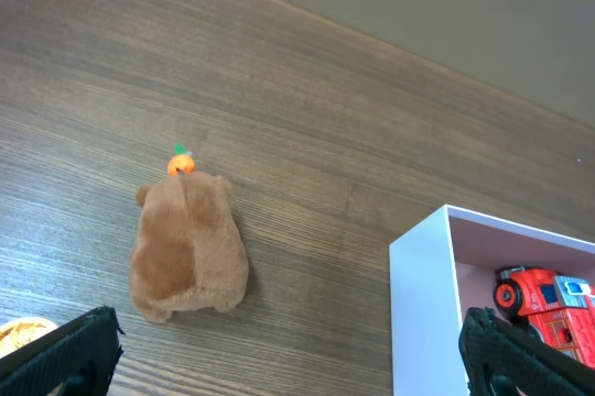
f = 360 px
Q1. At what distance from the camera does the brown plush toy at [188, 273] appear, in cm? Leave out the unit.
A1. 22

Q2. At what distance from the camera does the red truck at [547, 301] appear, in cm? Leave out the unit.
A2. 32

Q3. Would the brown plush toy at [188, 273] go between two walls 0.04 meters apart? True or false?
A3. False

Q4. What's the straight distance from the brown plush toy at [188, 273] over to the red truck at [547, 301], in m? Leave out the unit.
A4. 0.31

